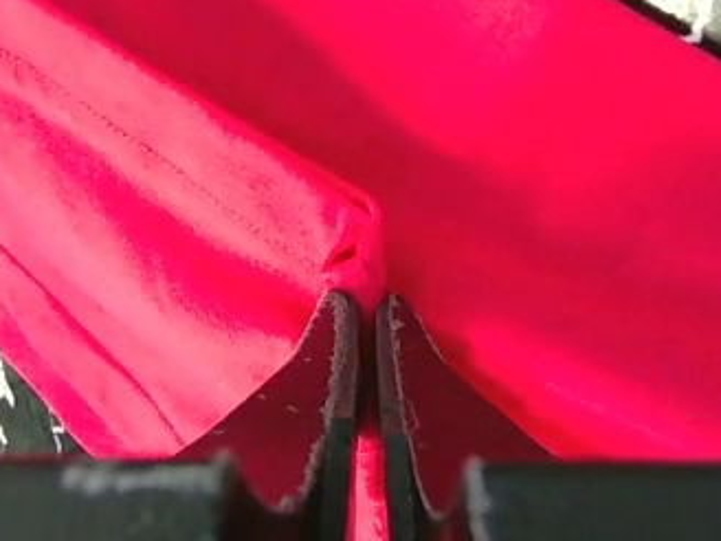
Camera-wise, point column 653, row 286 or point column 176, row 374, which is closer? Format: JSON
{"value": "point column 653, row 286"}
Not the pixel distance, the real one: how far is point column 368, row 20 from the cloth near column 218, row 168 in cm? Format: JSON
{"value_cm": 4.3}
I'm trying to figure out if point column 313, row 324 or point column 187, row 80 is closer to the camera. Which? Format: JSON
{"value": "point column 313, row 324"}
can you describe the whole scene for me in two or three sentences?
a bright red or pinkish piece of fabric fills most of the view, with a lighter folded part and a line of stitching on the left. two dark gripper fingers come up from the bottom and are pinching a bit of the fabric in the middle. small patches of a dark and white surface show at the corners.
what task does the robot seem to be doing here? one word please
folding
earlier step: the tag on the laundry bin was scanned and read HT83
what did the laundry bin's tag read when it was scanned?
the laundry bin's tag read HT83.
How far away from the viewer does the cloth near column 218, row 168 sit in cm? Format: JSON
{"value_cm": 17.4}
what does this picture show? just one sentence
it shows a close-up of a dark two-fingered gripper pinching a bright red piece of fabric.
